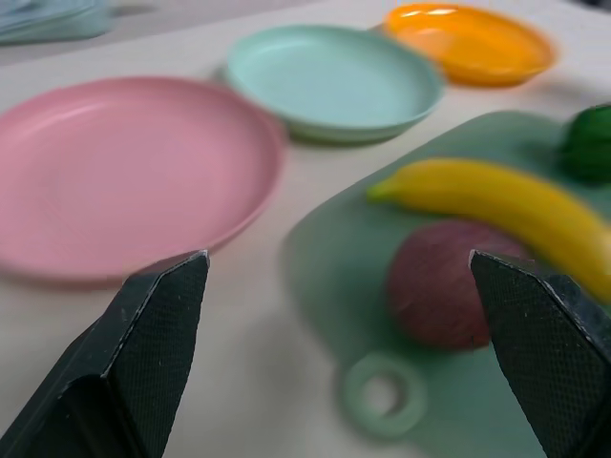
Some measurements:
Is the spot at pixel (287,78) further away from the camera than the spot at pixel (465,185)?
a. Yes
b. No
Answer: a.
What's the z-distance of the spot at pixel (560,215) from the camera?
a. 12.4 cm
b. 20.6 cm
Answer: b.
How big is the depth gap between the spot at pixel (510,246) and the spot at pixel (501,264)?
a. 14.3 cm
b. 8.0 cm
Answer: b.
How far is the spot at pixel (211,81) from me, looking through this camera?
a. 74.6 cm
b. 50.8 cm
c. 34.5 cm
Answer: c.
